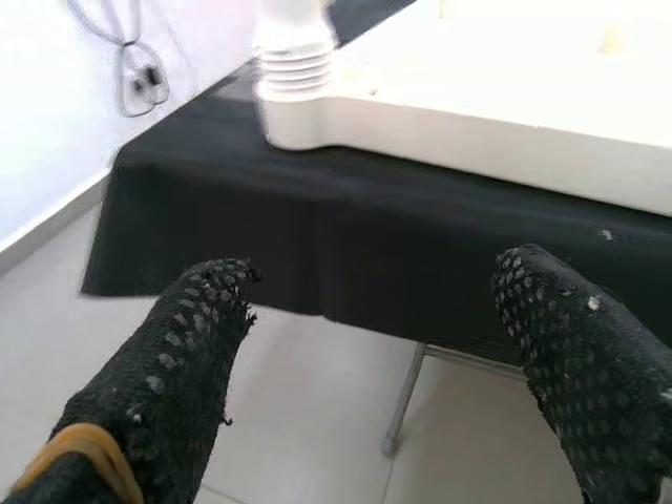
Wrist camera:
<question>Depth reading at pixel column 624, row 459?</question>
<answer>Around 6.1cm.</answer>
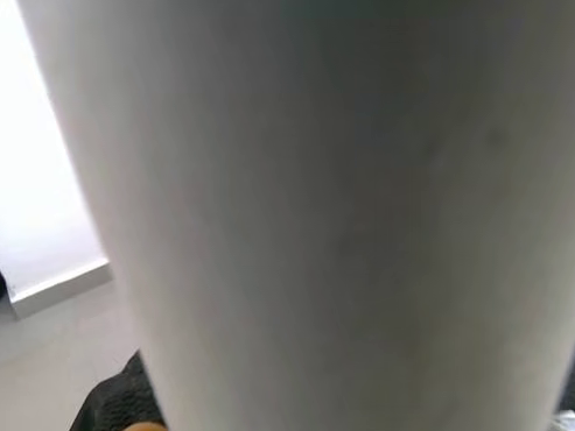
<question>Depth reading at pixel column 551, row 380?</question>
<answer>Around 6.6cm.</answer>
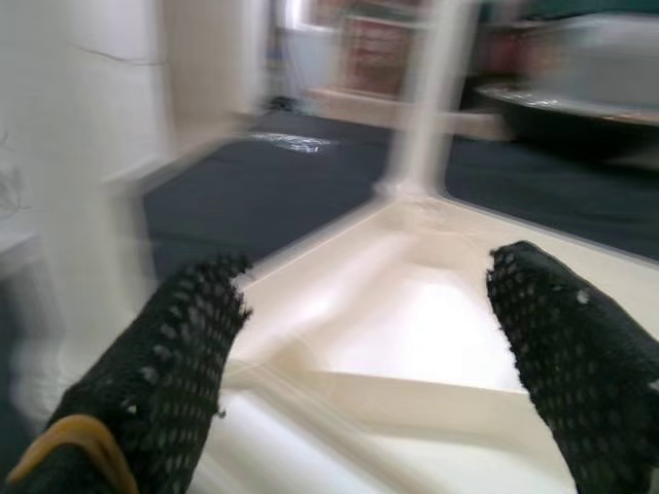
<question>Depth reading at pixel column 423, row 172?</question>
<answer>Around 43.6cm.</answer>
